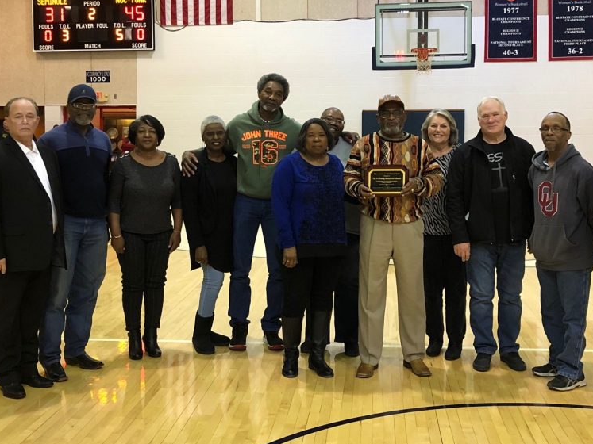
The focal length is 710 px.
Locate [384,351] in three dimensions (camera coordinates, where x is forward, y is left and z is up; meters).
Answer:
(4.65, -0.58, -0.86)

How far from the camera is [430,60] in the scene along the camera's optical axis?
1254 cm

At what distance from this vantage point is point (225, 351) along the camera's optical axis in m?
4.69

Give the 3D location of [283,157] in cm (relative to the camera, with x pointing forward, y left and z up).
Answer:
(459, 9, 42)

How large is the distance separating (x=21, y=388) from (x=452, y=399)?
228 centimetres

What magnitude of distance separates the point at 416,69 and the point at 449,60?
34.0 inches

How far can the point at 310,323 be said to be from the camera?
425 centimetres

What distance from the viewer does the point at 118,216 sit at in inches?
170

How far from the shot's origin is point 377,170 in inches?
154

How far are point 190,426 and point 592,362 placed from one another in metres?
2.50

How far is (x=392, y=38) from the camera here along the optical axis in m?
13.0

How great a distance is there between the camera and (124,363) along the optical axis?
4.43 m

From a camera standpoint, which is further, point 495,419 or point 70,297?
point 70,297

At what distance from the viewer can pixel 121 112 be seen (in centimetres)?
1576

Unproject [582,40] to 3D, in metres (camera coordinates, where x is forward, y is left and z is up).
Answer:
(13.58, -5.59, 3.57)

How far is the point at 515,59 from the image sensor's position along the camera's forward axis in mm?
13609

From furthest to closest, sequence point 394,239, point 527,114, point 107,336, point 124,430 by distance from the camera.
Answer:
point 527,114, point 107,336, point 394,239, point 124,430

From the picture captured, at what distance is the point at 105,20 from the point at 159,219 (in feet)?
37.0

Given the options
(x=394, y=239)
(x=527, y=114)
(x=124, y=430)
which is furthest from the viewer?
(x=527, y=114)

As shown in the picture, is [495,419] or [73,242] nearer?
[495,419]

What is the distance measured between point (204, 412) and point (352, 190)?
143cm

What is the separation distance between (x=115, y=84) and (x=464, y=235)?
1248cm

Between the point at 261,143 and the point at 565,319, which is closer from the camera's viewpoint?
the point at 565,319
